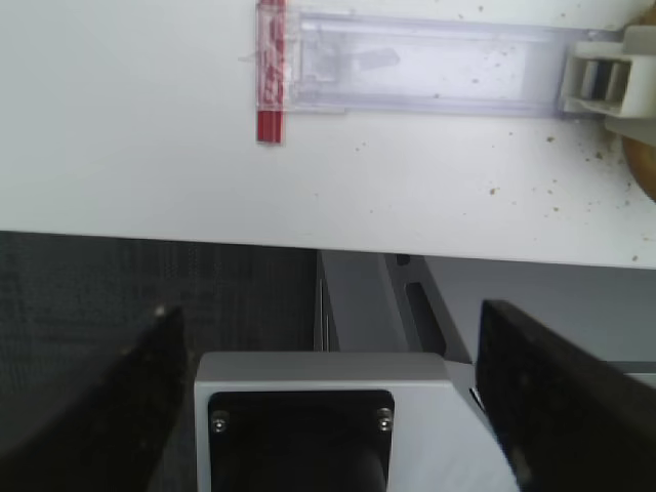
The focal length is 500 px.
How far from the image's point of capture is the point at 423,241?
0.754 feet

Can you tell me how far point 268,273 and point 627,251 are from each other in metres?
0.845

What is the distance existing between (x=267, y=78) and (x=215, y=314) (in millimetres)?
920

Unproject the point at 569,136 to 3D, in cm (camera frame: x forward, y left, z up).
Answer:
(21.4, -10.2, 3.6)

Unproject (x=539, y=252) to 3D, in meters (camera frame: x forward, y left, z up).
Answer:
(0.233, -0.097, -0.014)

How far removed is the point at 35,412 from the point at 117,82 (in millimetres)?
161

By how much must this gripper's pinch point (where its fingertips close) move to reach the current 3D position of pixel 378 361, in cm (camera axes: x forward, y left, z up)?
(11.3, -2.2, -3.7)

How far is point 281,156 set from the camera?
8.45 inches

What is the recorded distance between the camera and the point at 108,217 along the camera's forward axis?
0.730 ft

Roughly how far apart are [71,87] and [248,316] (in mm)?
902

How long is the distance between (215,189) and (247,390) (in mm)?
88

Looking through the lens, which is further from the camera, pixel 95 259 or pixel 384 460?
pixel 95 259

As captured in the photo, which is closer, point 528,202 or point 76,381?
point 76,381

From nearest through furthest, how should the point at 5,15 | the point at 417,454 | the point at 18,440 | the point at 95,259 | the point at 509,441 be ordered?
the point at 18,440 < the point at 509,441 < the point at 5,15 < the point at 417,454 < the point at 95,259

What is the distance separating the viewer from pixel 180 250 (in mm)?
1010

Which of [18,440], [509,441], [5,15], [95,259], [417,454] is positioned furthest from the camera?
[95,259]

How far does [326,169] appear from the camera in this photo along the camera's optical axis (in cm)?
21.7

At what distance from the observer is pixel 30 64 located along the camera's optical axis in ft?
0.656

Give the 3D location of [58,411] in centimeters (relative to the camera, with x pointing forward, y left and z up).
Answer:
(7.2, 3.9, -2.7)

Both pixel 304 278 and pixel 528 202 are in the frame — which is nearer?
pixel 528 202

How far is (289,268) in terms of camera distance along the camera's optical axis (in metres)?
1.025

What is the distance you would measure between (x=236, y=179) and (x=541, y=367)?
0.158 m

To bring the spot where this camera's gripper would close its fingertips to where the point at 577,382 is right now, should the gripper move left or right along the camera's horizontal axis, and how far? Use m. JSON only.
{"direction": "right", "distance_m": 0.038}

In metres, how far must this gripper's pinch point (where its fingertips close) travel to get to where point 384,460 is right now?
0.104

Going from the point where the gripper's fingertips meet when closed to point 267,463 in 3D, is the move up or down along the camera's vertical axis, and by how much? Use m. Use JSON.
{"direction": "down", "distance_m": 0.066}

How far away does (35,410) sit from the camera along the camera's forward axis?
0.073m

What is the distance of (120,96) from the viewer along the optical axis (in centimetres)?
20.5
